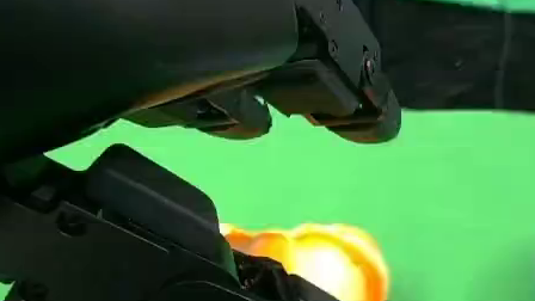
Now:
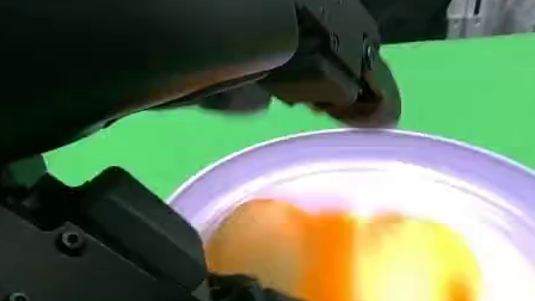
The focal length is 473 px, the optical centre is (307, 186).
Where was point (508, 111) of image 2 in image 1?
out of view
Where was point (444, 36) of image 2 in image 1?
out of view
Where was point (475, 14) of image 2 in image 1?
out of view
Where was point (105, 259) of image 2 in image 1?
on the gripper
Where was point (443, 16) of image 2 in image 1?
out of view
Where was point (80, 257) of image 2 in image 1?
on the gripper
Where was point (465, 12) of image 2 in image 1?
out of view
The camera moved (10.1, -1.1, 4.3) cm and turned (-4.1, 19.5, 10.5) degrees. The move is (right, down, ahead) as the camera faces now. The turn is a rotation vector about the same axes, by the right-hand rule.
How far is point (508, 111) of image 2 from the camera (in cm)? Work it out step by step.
Same point in image 1: out of view, so can't triangulate
Depth ≈ 37.1 cm
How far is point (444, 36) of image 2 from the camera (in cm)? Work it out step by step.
Same point in image 1: out of view, so can't triangulate
Depth ≈ 88.4 cm
